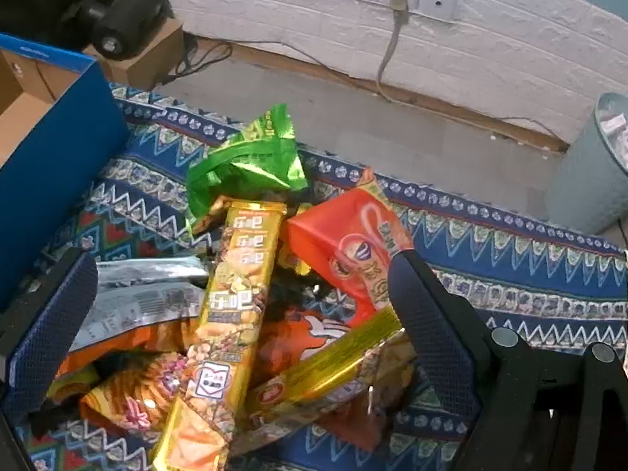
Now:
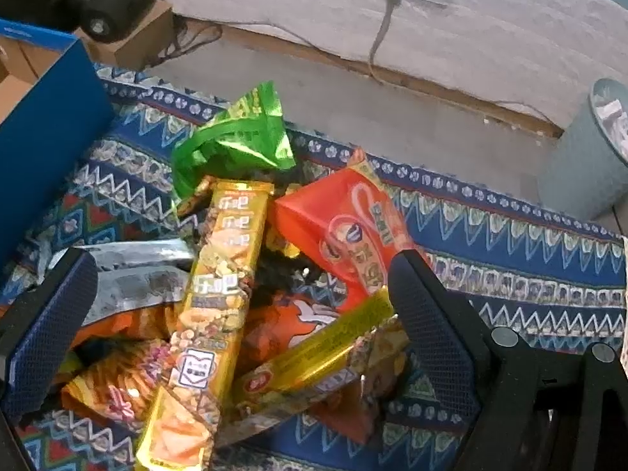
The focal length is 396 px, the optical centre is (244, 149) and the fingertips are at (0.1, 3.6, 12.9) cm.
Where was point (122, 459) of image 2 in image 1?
[135, 468]
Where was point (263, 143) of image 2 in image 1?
[276, 164]
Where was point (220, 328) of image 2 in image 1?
[235, 341]
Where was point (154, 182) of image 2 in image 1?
[169, 200]
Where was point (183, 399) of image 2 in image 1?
[199, 409]
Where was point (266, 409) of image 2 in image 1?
[278, 418]
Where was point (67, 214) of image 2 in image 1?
[84, 231]
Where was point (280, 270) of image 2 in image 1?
[292, 287]
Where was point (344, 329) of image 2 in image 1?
[354, 342]
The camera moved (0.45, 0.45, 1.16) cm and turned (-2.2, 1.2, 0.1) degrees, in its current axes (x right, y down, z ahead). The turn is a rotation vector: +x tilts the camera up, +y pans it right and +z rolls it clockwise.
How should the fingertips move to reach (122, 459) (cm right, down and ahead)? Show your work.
Match in image 1: (135, 468)
Lens distortion: too large to triangulate
Estimated depth ≈ 22.4 cm
Right of the camera ≈ -9.4 cm
Down from the camera ≈ 23.8 cm
From the fingertips = (right, down, depth) - fingertips = (-9.4, 23.8, 22.4) - (0.1, 3.6, 12.9) = (-9.5, 20.2, 9.5) cm
If I closed now, would that point be between the fingertips? no
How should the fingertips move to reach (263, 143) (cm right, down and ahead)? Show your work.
Match in image 1: (276, 164)
Lens distortion: small
Corrected for the turn = (276, 164) rotated by (2.2, -1.2, -0.1) degrees = (268, 149)
Disparity in y = 149 - 143 = 6 px, too small to triangulate
Estimated depth ≈ 29.8 cm
Right of the camera = (x - centre x) * depth / focal length = (263 - 244) * 29.8 / 396 = 1.4 cm
Down from the camera = (y - centre y) * depth / focal length = (143 - 149) * 29.8 / 396 = -0.5 cm
From the fingertips = (right, down, depth) - fingertips = (1.4, -0.5, 29.8) - (0.1, 3.6, 12.9) = (1.3, -4.1, 16.9) cm
If I closed now, would that point be between the fingertips? no
